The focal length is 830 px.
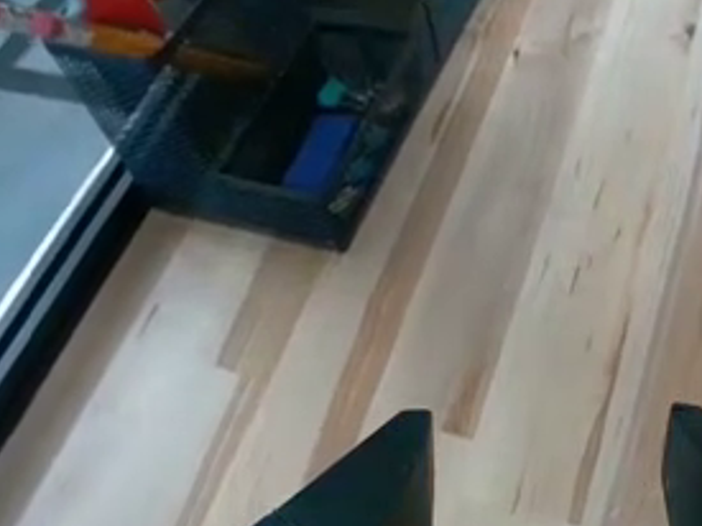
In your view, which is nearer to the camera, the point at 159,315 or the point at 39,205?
the point at 159,315

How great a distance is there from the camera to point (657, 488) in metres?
0.28

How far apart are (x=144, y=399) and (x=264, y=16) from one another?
174 millimetres

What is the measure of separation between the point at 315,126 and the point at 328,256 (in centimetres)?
6.6

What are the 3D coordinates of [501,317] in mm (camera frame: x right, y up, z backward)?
(62, -22, -332)

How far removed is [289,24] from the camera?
395mm

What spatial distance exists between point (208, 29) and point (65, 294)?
128mm

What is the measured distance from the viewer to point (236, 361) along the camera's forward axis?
0.35 metres

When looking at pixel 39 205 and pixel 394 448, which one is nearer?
pixel 394 448

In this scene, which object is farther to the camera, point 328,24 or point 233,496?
point 328,24

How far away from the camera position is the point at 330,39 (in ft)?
1.35

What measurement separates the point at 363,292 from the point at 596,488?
0.424 feet

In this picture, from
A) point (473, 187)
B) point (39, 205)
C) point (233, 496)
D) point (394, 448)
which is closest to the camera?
point (394, 448)

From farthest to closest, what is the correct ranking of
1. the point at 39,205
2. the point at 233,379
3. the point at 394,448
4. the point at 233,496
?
the point at 39,205, the point at 233,379, the point at 233,496, the point at 394,448

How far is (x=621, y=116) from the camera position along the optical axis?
1.250 ft

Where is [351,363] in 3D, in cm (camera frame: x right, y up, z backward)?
(0.1, -4.1, -33.7)

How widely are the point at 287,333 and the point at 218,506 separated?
0.08 m

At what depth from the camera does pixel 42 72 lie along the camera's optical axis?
1.95m

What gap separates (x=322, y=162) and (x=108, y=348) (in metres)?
0.12

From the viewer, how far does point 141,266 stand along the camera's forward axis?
0.39 meters

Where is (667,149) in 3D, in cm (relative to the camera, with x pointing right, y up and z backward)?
(14.4, 5.2, -36.3)

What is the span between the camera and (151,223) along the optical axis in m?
0.41

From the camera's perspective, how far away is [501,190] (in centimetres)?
37.2
